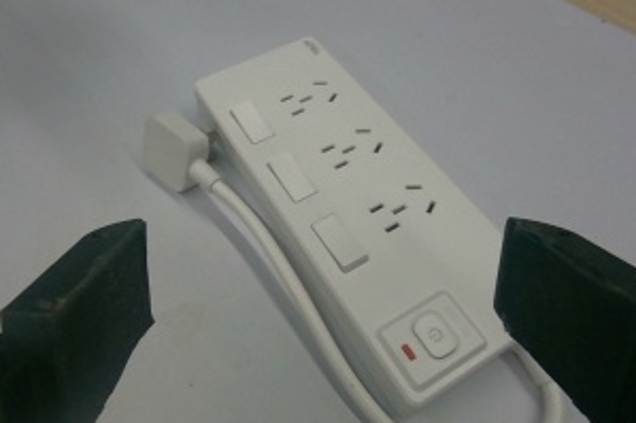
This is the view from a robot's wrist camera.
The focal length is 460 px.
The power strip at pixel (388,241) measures 8.9 centimetres across.
